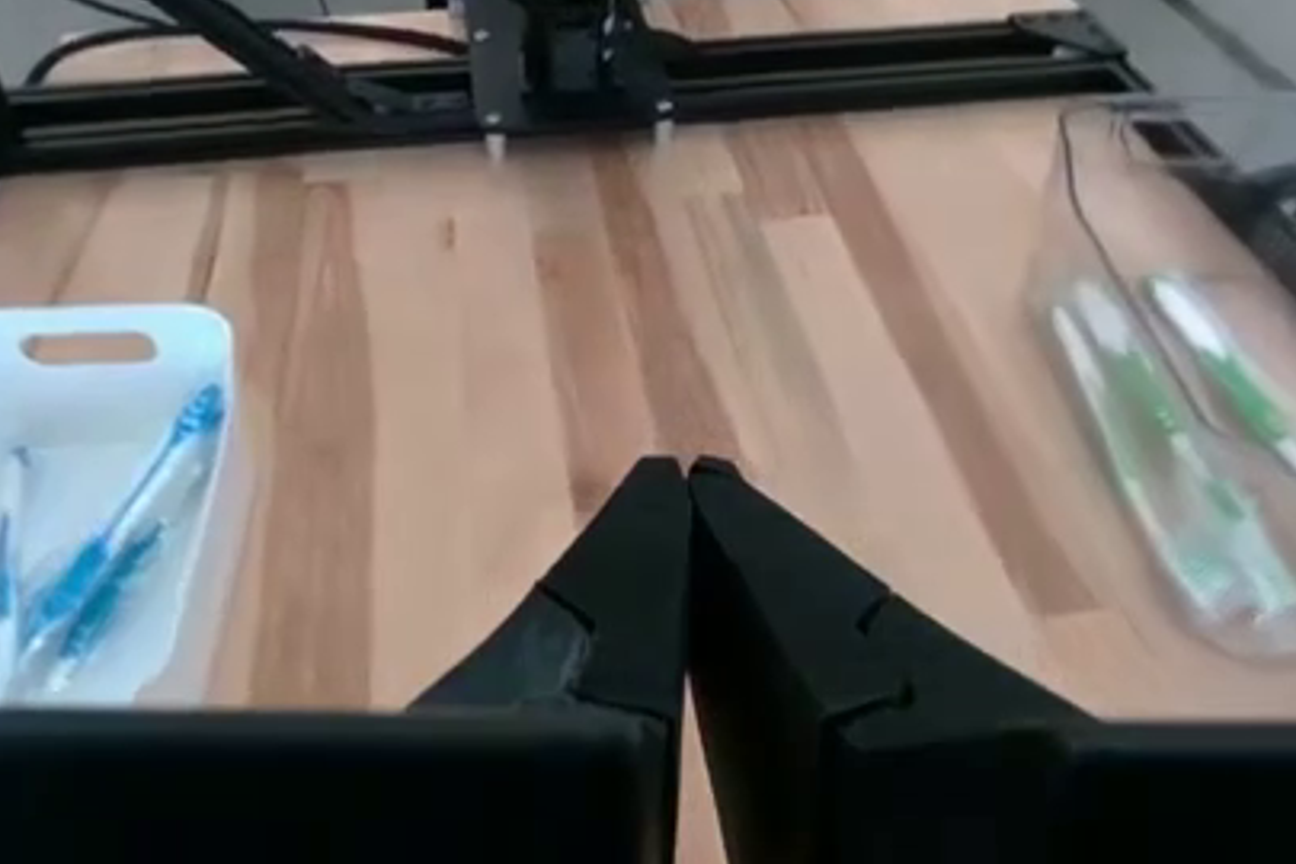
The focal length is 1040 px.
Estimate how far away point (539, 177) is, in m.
0.64
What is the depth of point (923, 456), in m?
0.48
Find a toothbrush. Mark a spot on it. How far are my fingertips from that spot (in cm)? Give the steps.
Where the fingertips would meet: at (685, 503), depth ~ 10.9 cm
Toothbrush: at (1272, 580), depth ~ 41.3 cm
Forward = object depth - fingertip depth = 41.3 - 10.9 = 30.4 cm
Right of the fingertips ~ 26.5 cm
Down from the fingertips ~ 8.3 cm
Total distance = sqrt(forward**2 + right**2 + down**2) = sqrt(30.4**2 + 26.5**2 + 8.3**2) = 41.2 cm
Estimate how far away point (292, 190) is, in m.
0.63
